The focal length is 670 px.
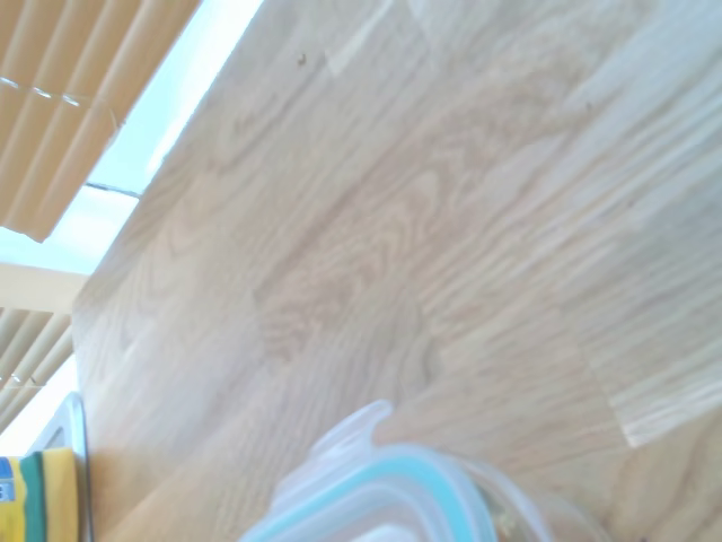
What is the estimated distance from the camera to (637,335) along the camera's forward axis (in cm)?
19.0

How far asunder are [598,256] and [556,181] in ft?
0.097

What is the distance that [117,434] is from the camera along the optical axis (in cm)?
44.7

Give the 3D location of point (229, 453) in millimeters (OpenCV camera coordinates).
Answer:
(-71, 90, 341)

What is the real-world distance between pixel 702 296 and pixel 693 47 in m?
0.069

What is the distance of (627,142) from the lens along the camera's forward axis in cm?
20.0

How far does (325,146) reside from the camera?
0.314 meters

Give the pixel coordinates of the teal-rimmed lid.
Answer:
[382,498]

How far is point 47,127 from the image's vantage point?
0.497 metres

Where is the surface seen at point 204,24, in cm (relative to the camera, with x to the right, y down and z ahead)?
(-11.5, -17.4, 47.2)

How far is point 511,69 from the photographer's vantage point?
0.236 meters

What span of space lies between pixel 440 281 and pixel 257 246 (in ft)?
0.430

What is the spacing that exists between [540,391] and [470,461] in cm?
3.6

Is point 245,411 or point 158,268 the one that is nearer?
point 245,411

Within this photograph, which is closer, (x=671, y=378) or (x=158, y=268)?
(x=671, y=378)

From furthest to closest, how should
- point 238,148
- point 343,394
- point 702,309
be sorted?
point 238,148
point 343,394
point 702,309

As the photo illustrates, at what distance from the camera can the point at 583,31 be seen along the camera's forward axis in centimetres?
21.6

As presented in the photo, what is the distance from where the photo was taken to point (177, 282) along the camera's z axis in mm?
411
